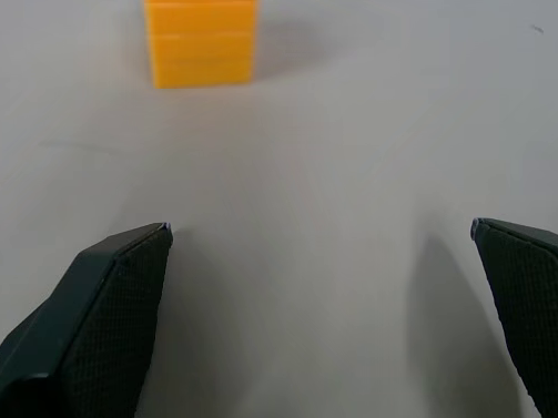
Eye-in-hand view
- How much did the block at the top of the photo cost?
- The photo can't show what the block cost.
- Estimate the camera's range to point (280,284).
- 10.1 cm
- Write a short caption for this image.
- Open gripper near an orange block
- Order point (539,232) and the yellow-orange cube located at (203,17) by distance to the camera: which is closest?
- point (539,232)
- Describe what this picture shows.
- Two dark, textured gripper fingers reach in from the bottom corners over a plain grey surface, with a blurry orange block at the top edge, left of center.
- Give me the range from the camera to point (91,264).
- 7.1 cm
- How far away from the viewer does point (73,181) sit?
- 11.3 cm
